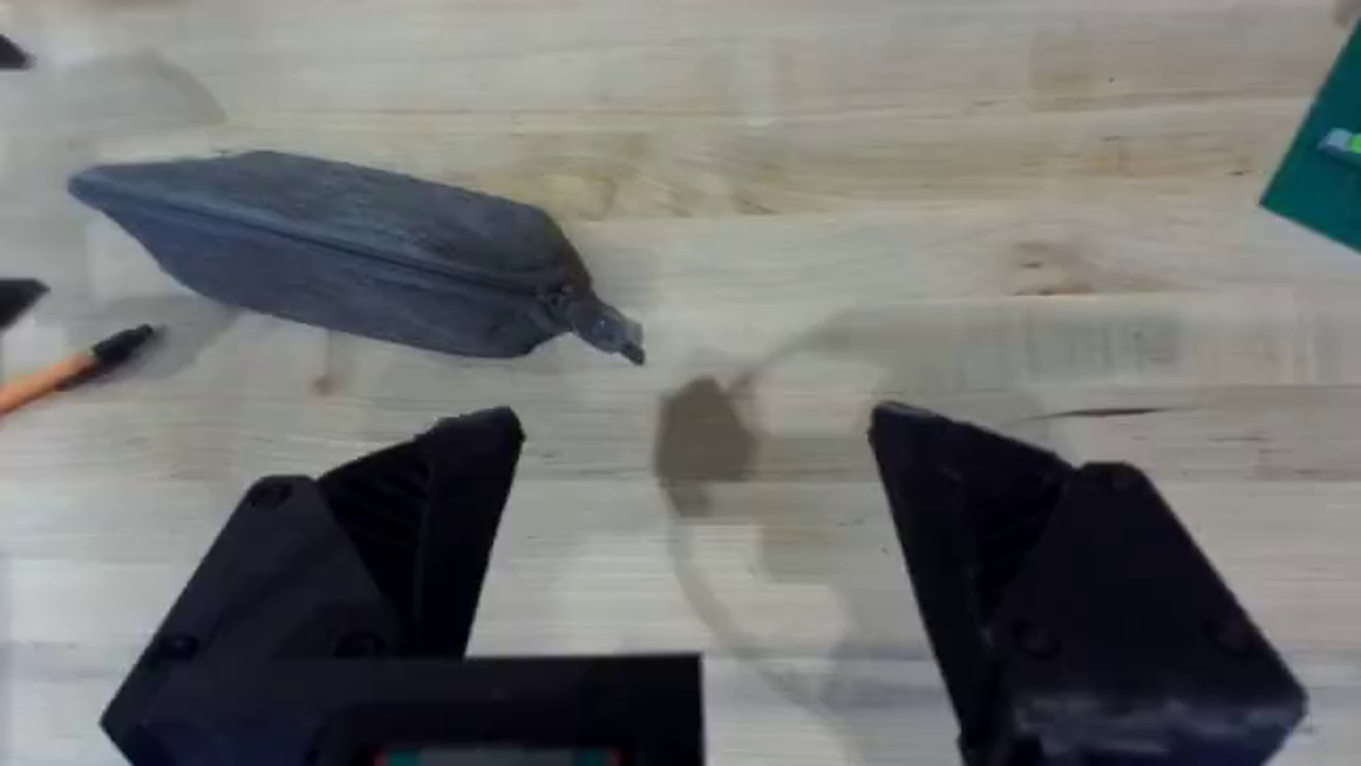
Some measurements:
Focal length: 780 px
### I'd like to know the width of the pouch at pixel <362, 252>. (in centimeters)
8.0

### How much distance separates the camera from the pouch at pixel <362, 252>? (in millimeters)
326

